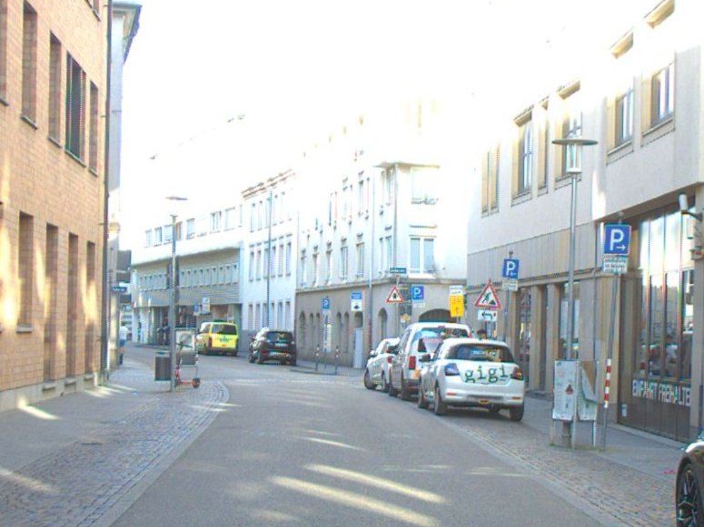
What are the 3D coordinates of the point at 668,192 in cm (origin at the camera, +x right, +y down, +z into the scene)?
(566, -121, 2620)

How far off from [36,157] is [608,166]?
1146cm

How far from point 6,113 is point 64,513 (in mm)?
15102

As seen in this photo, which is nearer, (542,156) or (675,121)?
(675,121)

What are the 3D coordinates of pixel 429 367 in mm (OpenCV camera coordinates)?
(1610, 2067, 30441)

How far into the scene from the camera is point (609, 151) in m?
29.9

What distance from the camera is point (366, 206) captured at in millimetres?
63584

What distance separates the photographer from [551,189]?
3576 centimetres

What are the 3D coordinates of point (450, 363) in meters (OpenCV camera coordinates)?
(1.91, 1.85, 28.32)

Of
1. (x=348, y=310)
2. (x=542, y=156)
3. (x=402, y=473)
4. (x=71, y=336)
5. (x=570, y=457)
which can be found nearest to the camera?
(x=402, y=473)

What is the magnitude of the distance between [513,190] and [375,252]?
70.8 feet

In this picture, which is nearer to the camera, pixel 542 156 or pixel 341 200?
pixel 542 156

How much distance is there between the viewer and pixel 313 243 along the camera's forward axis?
75053mm

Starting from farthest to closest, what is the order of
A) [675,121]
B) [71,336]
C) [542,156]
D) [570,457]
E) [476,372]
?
[542,156], [71,336], [476,372], [675,121], [570,457]

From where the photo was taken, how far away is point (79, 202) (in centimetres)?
3476

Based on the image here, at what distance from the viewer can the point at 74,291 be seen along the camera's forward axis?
114 feet

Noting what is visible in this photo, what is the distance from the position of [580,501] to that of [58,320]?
2038cm

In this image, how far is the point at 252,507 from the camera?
11972mm

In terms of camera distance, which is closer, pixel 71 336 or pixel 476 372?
pixel 476 372

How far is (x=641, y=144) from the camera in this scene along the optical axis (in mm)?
27236

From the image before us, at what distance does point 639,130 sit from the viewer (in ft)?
90.0

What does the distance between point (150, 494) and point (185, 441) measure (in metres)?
6.64

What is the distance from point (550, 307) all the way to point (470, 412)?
8601 mm
